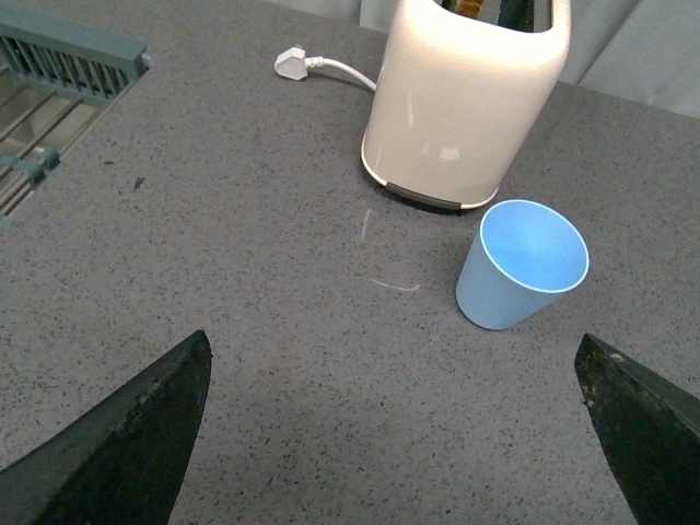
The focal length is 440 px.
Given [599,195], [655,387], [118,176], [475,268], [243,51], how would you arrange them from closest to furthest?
[655,387]
[475,268]
[118,176]
[599,195]
[243,51]

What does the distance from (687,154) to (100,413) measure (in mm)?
657

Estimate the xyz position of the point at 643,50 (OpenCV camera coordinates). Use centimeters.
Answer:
(35.6, -26.4, 52.3)

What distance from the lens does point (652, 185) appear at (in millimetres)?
481

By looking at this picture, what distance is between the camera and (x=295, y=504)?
0.864ft

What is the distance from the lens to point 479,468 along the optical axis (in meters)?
0.289

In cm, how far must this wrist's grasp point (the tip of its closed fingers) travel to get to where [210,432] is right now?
22.2

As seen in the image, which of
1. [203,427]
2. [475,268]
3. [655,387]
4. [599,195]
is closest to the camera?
[655,387]

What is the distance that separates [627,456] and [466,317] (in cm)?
27.3

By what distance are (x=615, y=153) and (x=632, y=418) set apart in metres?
0.521

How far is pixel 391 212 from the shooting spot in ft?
1.335

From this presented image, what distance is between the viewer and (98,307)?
31.8 cm

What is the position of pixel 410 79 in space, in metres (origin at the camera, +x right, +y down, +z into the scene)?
(0.045, -0.139, 0.318)

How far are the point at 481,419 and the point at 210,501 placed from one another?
0.186 metres

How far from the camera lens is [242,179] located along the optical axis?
40.6 centimetres

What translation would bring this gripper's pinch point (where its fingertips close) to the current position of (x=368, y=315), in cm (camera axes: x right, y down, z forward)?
(0.4, 1.8, 24.2)

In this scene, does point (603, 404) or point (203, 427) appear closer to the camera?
point (603, 404)

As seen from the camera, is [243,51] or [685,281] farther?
[243,51]

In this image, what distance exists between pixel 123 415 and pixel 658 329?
42.8 centimetres

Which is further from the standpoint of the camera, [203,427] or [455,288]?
[455,288]

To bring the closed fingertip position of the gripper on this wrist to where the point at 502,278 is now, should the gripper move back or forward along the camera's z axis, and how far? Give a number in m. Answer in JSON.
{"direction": "forward", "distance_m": 0.183}

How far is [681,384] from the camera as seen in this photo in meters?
0.344

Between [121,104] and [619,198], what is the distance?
1.745 feet

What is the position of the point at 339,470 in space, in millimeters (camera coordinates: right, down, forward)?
(-6, 129, 277)

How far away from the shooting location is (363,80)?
19.53 inches

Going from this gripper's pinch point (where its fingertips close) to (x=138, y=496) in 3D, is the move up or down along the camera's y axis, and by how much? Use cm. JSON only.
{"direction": "down", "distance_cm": 2.0}

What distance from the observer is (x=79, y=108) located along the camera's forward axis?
1.706 ft
